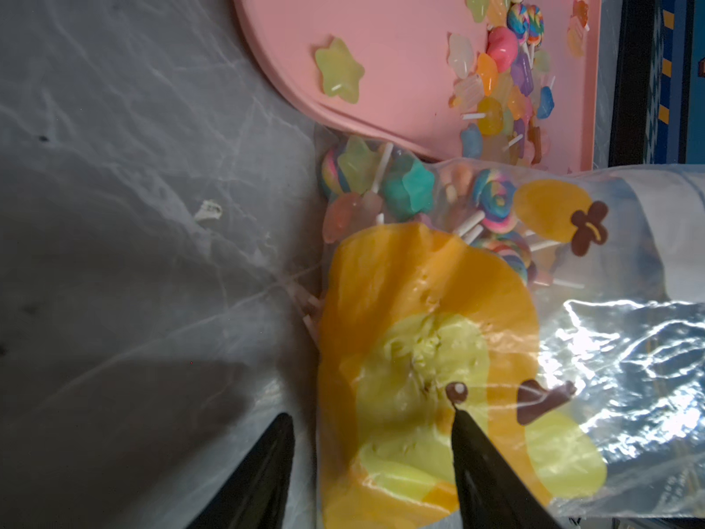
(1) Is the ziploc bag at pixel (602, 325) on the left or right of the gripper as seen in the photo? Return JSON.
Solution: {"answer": "right"}
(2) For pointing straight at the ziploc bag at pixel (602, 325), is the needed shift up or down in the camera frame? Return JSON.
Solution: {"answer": "up"}
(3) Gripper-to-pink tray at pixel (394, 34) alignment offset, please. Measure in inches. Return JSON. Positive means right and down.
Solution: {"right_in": 0.4, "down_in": -4.5}
